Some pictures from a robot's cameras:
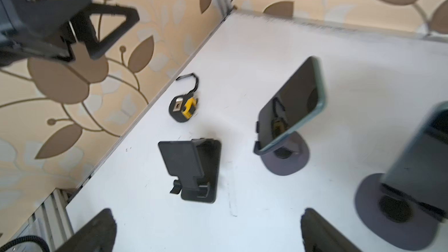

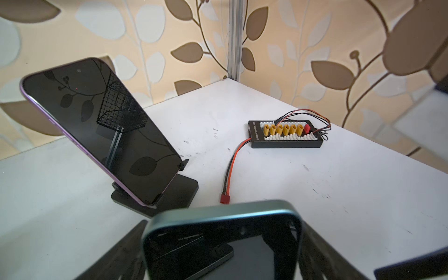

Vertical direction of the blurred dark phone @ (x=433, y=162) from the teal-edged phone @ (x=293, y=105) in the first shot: down
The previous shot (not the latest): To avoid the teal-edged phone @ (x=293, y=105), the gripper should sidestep left.
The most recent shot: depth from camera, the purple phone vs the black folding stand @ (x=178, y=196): closer
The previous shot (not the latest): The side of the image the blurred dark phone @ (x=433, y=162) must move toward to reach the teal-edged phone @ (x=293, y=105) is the left.
